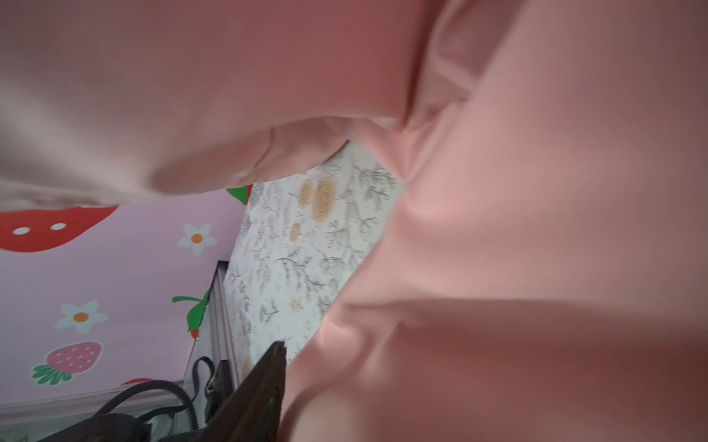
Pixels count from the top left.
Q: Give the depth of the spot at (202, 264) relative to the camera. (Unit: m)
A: 0.492 m.
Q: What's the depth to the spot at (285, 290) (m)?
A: 0.241 m.
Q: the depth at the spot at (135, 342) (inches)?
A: 18.9 in.
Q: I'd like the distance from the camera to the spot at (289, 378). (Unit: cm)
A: 13.4 cm.
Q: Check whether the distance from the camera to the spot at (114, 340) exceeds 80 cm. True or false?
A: False.
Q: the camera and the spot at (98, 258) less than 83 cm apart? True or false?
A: True.
